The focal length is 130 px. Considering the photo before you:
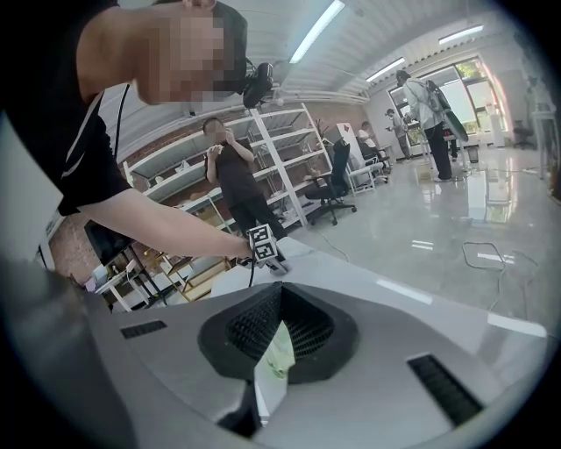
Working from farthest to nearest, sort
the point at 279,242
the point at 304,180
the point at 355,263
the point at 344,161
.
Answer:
the point at 304,180 → the point at 344,161 → the point at 355,263 → the point at 279,242

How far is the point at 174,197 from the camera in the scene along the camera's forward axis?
1.766 meters

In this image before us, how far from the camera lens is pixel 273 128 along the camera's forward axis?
235.0 cm

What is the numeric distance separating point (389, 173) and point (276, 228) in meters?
3.426

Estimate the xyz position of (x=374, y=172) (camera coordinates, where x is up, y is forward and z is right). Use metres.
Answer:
(1.048, 2.539, 2.037)

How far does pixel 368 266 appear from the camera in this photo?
0.822 meters

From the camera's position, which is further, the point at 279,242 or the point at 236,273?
the point at 279,242

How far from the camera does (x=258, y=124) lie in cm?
168.6

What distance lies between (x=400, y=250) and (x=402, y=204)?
874mm

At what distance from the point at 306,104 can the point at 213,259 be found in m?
4.019

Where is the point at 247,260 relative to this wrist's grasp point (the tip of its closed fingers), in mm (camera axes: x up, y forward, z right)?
(-90, 323, -117)

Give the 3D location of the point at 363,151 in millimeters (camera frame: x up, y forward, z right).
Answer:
(1696, 2808, 1985)

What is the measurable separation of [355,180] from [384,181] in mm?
625

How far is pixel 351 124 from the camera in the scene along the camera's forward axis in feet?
11.283

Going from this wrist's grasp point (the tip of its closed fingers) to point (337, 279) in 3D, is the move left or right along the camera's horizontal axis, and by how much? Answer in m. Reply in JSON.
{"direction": "right", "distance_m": 0.163}

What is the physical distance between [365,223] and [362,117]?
4.852 metres

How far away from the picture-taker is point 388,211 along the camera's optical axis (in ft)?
4.307

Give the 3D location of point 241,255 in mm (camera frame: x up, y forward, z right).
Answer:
(-113, 387, -131)

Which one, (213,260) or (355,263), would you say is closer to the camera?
(355,263)

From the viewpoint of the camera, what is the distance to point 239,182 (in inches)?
41.94

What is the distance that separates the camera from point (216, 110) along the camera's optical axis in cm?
184.6

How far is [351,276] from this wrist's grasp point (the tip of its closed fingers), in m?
0.319

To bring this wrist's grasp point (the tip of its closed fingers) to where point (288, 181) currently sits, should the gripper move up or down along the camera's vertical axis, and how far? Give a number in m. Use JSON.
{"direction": "up", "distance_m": 0.605}

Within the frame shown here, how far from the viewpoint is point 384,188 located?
199.9 cm

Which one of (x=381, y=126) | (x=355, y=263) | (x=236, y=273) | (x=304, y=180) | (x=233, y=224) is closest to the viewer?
(x=236, y=273)

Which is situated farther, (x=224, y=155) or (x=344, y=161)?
(x=344, y=161)

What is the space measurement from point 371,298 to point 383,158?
356.8 centimetres
